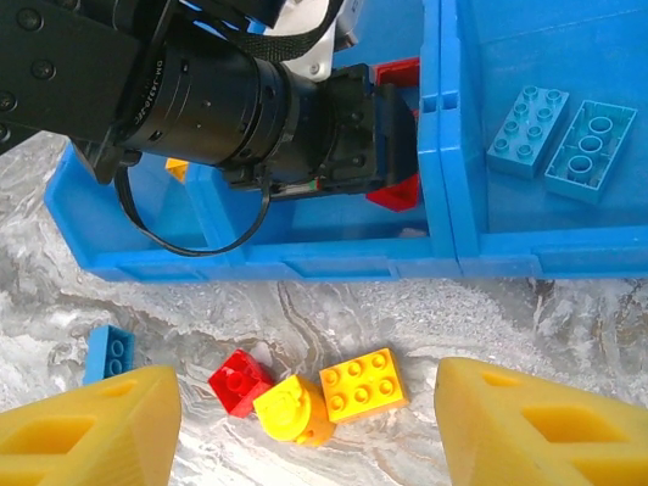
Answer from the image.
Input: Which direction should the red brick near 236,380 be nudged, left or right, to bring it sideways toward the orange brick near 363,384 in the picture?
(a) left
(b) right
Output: (b) right
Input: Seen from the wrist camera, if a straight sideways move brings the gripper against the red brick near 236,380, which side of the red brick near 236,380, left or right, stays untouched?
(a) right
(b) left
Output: (b) left
